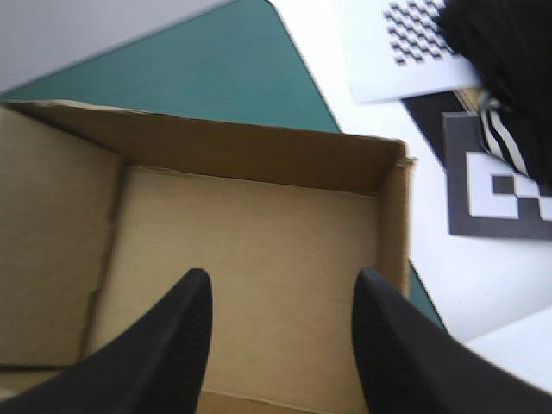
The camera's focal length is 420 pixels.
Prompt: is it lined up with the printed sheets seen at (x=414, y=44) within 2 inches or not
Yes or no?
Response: no

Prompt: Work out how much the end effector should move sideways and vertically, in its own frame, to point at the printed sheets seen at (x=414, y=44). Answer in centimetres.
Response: right 13.7, then up 5.5

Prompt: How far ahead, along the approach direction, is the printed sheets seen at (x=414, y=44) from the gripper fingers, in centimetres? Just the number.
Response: 34.9

